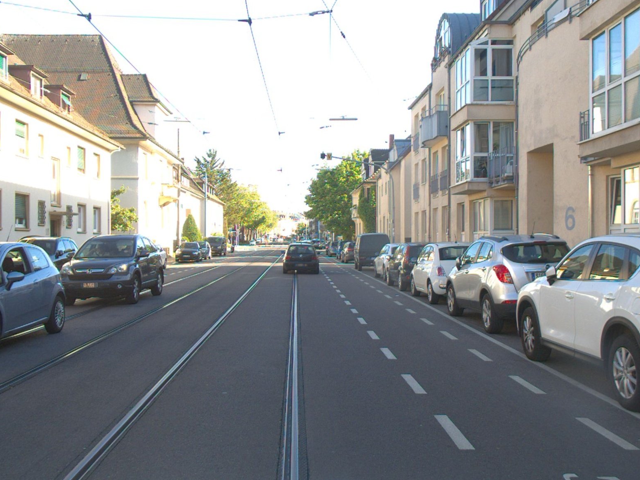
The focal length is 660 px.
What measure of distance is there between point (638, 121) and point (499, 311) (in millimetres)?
4356

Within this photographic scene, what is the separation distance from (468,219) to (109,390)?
72.8ft

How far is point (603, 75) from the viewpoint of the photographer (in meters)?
14.2

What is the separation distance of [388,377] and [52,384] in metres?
3.65

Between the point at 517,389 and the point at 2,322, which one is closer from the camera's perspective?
the point at 517,389

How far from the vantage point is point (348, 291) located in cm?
2021

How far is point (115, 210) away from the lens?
44008 millimetres

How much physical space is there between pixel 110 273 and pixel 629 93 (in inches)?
463

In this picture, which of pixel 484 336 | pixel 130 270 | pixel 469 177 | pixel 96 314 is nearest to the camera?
pixel 484 336

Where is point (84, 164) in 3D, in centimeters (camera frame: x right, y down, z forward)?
(-1265, -384, 3538)

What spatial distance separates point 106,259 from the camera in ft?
51.7

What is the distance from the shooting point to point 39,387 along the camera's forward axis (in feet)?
22.3

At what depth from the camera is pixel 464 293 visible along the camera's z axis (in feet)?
44.4

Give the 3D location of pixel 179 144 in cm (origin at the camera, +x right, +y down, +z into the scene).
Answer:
(-1370, -884, 6447)

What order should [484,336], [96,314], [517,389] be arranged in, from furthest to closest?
[96,314] > [484,336] > [517,389]

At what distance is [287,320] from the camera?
12.8m

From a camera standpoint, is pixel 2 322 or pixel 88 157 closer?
pixel 2 322

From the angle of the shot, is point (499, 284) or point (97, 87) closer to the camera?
point (499, 284)

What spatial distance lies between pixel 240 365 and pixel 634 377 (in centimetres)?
433

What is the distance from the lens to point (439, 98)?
110 ft

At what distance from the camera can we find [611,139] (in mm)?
13495

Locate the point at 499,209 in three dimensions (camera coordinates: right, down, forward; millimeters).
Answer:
(6674, -1083, 24864)

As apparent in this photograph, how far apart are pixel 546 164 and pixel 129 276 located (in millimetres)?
13064
